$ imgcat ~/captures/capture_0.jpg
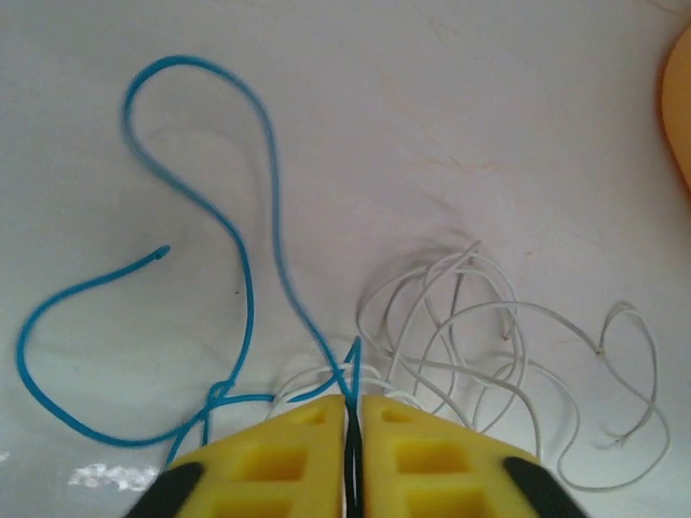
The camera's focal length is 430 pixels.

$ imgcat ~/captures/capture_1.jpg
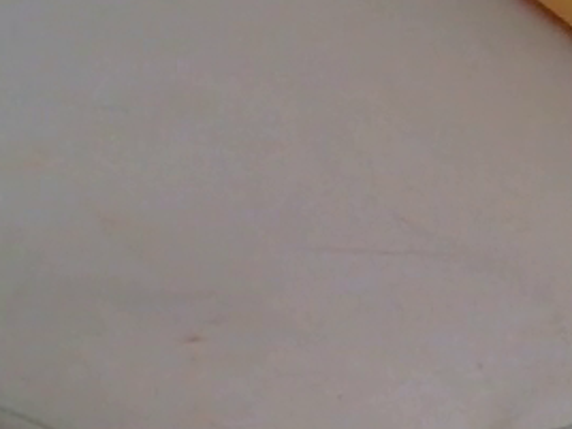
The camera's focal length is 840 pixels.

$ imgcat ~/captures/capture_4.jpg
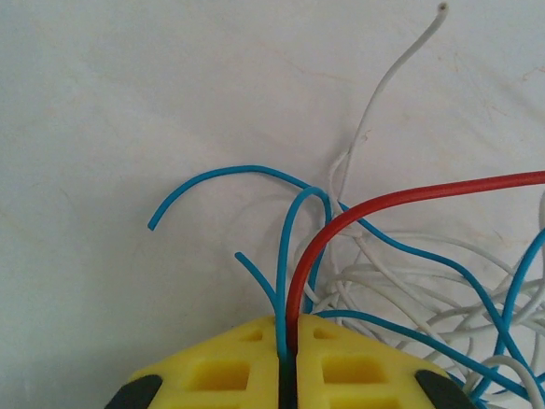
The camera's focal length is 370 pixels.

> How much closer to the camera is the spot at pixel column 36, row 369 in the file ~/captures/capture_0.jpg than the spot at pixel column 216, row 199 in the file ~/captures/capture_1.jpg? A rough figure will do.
3cm
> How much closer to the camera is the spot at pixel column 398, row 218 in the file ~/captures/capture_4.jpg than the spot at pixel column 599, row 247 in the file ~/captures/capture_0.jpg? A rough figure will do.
7cm
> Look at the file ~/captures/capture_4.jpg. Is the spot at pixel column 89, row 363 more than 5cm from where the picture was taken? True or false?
True
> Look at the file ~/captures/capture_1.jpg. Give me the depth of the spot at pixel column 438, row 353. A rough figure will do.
14cm
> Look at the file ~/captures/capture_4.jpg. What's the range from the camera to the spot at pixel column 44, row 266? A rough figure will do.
9cm
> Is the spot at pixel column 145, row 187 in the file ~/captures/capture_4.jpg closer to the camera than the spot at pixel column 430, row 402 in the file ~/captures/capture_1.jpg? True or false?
True
